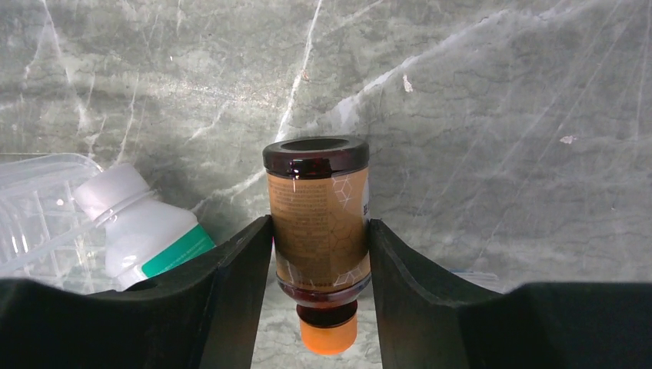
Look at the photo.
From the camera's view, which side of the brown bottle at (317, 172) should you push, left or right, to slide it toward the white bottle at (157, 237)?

right

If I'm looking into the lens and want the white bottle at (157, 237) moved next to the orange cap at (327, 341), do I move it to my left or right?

left

